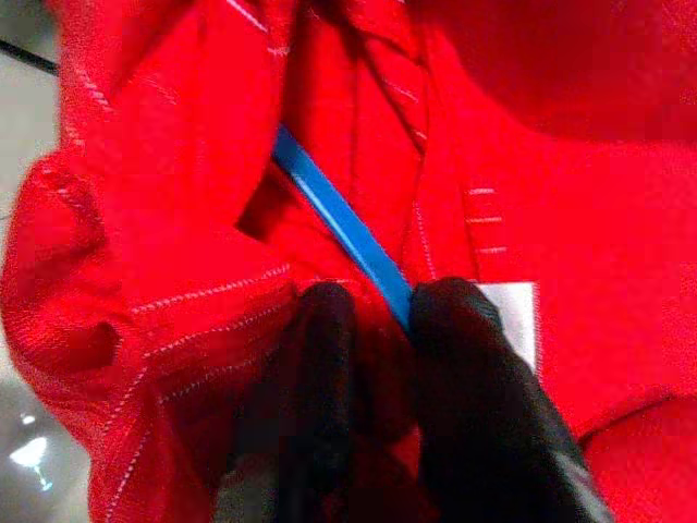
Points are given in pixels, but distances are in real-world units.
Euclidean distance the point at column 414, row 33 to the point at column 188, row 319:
79 millimetres
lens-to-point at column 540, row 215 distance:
99 millimetres
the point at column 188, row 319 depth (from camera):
76 millimetres
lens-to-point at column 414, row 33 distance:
101 millimetres
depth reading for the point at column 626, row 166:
93 millimetres
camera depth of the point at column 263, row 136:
85 millimetres
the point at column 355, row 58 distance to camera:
105 millimetres
